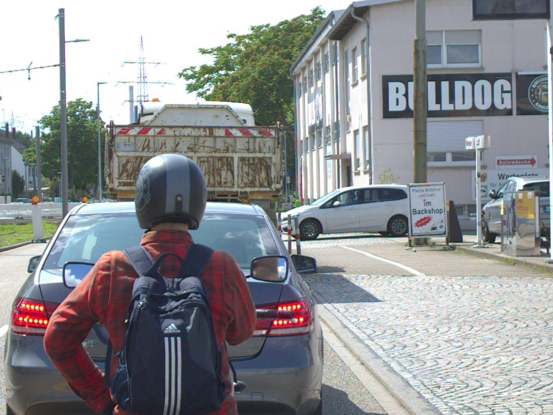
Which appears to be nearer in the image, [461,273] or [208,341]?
[208,341]

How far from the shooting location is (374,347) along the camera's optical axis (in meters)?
14.8

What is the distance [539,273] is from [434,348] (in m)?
10.5

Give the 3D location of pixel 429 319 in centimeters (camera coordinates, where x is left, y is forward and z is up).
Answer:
(-175, 1743, -127)

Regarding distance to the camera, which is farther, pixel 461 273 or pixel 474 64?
pixel 474 64

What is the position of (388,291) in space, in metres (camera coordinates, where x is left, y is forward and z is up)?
(-1.64, 22.23, -1.22)

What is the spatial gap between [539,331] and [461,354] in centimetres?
179

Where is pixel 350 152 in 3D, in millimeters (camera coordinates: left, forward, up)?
(-3075, 63606, 2278)

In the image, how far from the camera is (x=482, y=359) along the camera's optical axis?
13618mm

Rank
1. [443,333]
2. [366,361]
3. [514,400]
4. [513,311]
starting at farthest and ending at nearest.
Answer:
[513,311] > [443,333] > [366,361] > [514,400]

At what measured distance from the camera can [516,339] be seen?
14871 millimetres

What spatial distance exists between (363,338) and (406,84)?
34609 mm

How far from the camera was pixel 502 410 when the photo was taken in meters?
10.3

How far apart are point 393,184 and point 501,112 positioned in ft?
18.0

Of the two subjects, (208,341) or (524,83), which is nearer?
(208,341)

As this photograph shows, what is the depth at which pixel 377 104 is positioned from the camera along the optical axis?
52246 millimetres

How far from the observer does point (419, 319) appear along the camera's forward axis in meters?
17.4

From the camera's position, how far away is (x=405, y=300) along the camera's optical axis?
20.4 metres

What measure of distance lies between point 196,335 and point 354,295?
672 inches

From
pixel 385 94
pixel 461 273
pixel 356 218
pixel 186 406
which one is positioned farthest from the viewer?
pixel 385 94

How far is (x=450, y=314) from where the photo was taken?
17.8 meters

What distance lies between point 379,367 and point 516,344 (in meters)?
1.92

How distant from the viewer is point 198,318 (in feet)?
15.2
